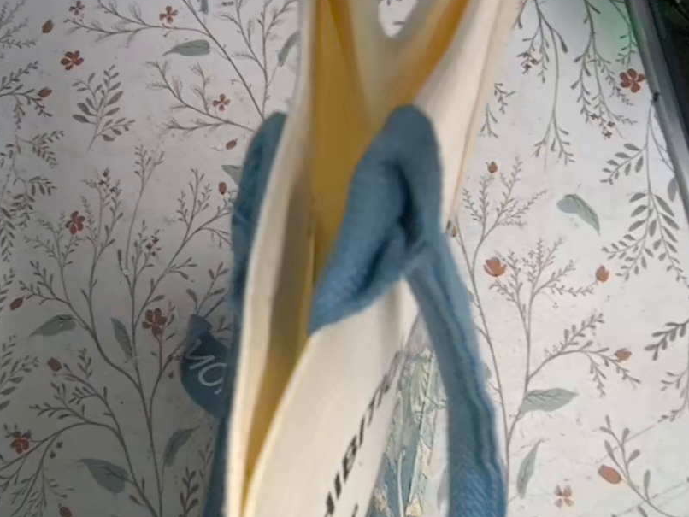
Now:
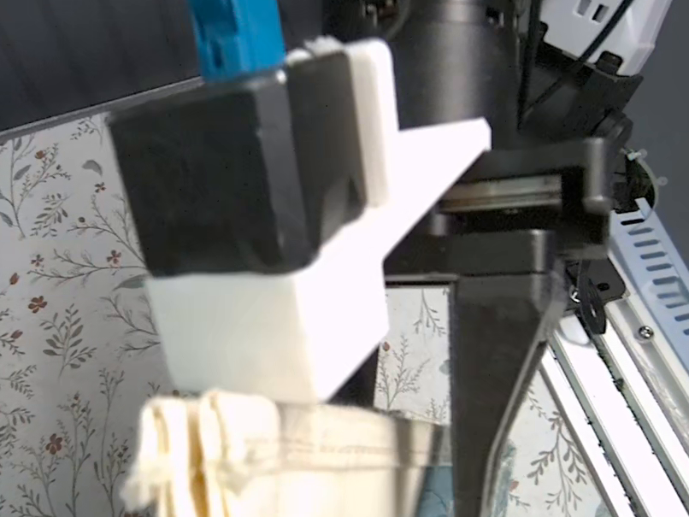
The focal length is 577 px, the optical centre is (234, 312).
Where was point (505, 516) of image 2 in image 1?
[605, 389]
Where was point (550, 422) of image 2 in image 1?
out of view
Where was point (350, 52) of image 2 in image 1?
moved
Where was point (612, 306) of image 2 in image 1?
out of view
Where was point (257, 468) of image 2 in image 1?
moved
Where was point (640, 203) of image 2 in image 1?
out of view
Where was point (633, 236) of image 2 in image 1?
out of view
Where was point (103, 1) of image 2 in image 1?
out of view
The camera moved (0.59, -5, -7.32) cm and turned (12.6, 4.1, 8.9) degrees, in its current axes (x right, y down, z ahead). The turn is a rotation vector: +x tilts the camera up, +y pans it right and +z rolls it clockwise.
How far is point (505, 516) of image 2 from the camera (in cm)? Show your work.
Match in image 1: (605, 389)
Lens distortion: small, but non-square pixels can throw off triangulation
Estimated depth ≈ 38.3 cm
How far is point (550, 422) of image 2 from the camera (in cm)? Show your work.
Match in image 1: out of view, so can't triangulate
Estimated depth ≈ 40.8 cm
